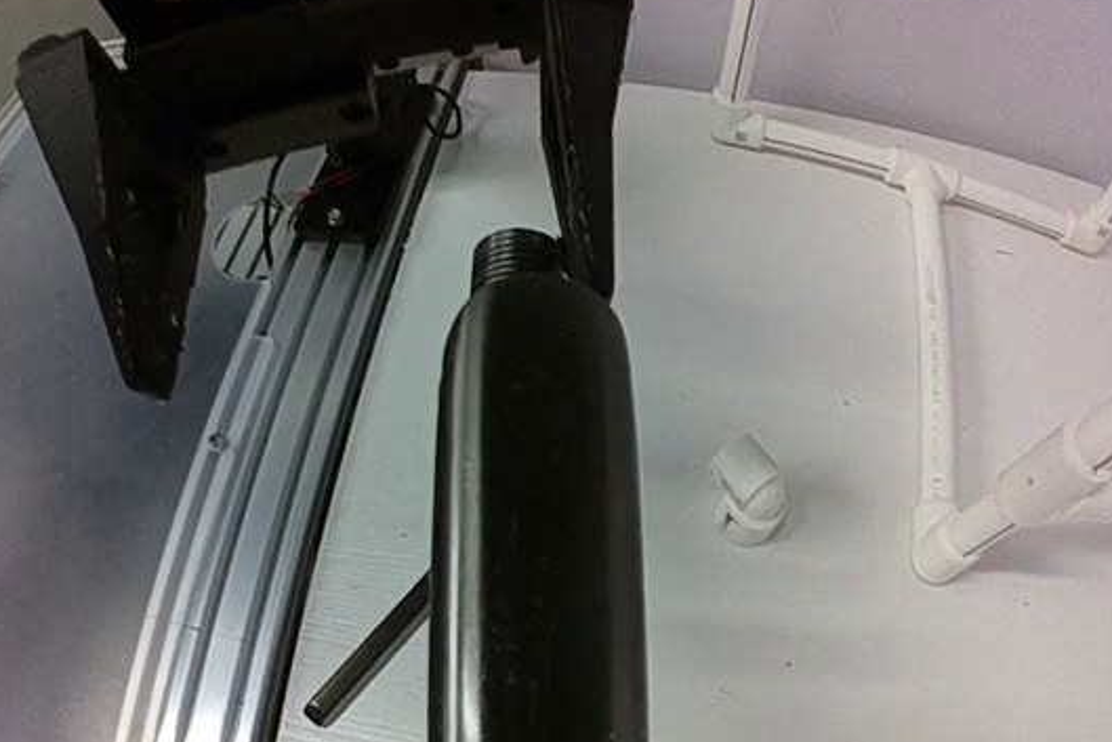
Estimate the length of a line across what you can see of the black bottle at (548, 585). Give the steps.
True size ≈ 2.6 cm
Endpoints: (429, 585), (644, 585)
Size in the image = 644 - 429 = 215 px
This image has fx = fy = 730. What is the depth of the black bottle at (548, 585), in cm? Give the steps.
Distance = focal length * true size / size in the image = 730 * 2.6 / 215 = 8.8 cm
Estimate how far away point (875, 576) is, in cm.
41.4
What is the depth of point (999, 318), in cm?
51.1
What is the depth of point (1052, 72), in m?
0.534
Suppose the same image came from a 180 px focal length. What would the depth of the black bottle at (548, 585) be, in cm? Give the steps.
Distance = focal length * true size / size in the image = 180 * 2.6 / 215 = 2.2 cm
